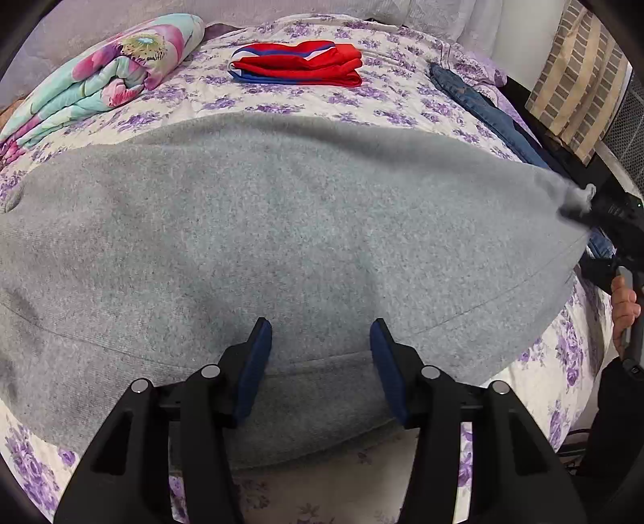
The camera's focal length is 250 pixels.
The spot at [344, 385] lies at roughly 10.2 cm from the camera.
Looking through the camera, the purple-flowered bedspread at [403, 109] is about 30.7 cm away.
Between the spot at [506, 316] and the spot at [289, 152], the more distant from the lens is the spot at [289, 152].
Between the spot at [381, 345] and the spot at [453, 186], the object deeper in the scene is the spot at [453, 186].
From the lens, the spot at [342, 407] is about 9.6 cm away.
